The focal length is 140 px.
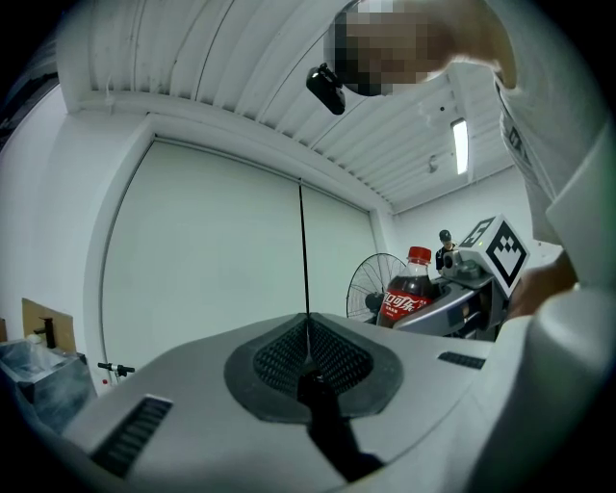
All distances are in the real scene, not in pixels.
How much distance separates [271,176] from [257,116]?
658 millimetres

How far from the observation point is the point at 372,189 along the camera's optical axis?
2.474m

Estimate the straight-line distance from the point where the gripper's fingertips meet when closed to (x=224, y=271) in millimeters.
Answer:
1147

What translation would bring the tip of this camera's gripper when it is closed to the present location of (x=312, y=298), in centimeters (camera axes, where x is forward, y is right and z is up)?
(135.0, 2.8, -49.5)

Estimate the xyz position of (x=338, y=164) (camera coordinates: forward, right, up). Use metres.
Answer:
(1.898, 0.419, 1.158)

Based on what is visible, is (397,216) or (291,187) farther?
(397,216)

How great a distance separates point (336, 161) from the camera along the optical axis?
72.63 inches

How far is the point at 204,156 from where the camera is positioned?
42.47 inches

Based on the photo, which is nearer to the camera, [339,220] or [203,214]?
[203,214]

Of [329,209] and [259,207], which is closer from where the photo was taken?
[259,207]

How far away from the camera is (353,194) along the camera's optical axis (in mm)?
2182

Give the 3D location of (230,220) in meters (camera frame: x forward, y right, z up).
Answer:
(1.146, -0.668, 0.208)

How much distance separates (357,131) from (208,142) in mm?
1597

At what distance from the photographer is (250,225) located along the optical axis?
125.0 cm

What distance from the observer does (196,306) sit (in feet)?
2.774

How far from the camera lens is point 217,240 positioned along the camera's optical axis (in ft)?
3.437

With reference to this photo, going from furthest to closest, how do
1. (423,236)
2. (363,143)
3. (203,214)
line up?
1. (423,236)
2. (363,143)
3. (203,214)

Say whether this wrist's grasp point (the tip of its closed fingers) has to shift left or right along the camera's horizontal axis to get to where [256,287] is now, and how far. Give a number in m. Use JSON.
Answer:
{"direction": "left", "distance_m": 0.447}

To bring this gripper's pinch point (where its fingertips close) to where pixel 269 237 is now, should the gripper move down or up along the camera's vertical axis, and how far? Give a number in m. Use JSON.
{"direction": "up", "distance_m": 0.129}

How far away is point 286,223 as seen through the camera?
149.5 centimetres

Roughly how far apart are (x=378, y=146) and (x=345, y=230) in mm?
1246

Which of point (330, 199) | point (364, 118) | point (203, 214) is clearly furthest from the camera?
point (330, 199)

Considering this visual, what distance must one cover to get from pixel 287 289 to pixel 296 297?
5.13 inches

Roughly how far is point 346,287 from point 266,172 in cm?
169.1

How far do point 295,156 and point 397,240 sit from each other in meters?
2.638

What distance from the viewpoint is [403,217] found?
9.373ft

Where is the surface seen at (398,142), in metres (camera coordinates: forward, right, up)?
(1.487, 1.174, 1.351)
